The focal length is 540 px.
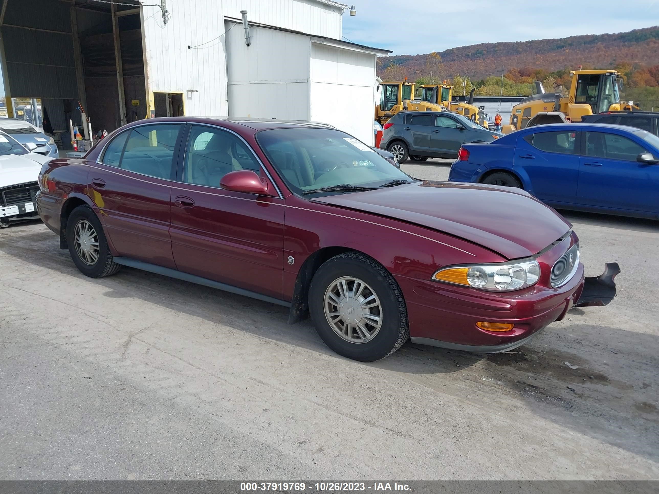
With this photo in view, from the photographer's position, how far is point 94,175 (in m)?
5.34

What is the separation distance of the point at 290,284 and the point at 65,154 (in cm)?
1786

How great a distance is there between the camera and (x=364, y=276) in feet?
11.6

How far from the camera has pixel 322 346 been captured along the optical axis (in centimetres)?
402

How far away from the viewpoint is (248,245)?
13.6ft

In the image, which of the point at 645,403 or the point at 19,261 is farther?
the point at 19,261

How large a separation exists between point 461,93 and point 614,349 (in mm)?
77598

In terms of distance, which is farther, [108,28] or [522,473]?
[108,28]

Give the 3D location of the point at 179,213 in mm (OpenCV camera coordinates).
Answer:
(-1268, -281, 4570)

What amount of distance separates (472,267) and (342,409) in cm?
114

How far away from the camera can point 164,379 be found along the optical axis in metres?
3.51

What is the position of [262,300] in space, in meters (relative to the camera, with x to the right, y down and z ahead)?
(-0.56, 0.45, 4.51)

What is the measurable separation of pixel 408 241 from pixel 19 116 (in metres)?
26.1

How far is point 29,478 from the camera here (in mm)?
2588

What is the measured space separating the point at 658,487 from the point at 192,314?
347 centimetres

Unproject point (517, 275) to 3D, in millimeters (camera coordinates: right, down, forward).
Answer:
(1135, 172, 3262)

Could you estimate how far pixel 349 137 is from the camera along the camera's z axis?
5.16 meters

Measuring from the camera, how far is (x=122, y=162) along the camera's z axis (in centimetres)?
520

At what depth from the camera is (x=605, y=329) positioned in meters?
4.39

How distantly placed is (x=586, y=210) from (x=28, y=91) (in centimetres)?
2289

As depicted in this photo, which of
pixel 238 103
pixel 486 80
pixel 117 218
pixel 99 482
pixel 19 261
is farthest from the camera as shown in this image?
pixel 486 80

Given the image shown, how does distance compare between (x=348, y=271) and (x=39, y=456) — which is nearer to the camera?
(x=39, y=456)

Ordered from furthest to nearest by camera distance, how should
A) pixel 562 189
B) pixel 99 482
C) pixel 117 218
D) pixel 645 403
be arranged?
1. pixel 562 189
2. pixel 117 218
3. pixel 645 403
4. pixel 99 482
